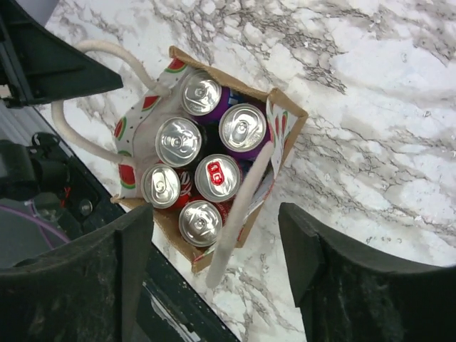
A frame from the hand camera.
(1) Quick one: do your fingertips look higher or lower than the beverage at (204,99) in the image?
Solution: Lower
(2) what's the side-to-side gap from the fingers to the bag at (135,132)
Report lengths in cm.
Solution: Left: 10.9 cm
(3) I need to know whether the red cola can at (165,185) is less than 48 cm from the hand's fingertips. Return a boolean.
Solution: True
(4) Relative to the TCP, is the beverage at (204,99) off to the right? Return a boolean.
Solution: False
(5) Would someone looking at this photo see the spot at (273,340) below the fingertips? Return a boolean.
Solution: True
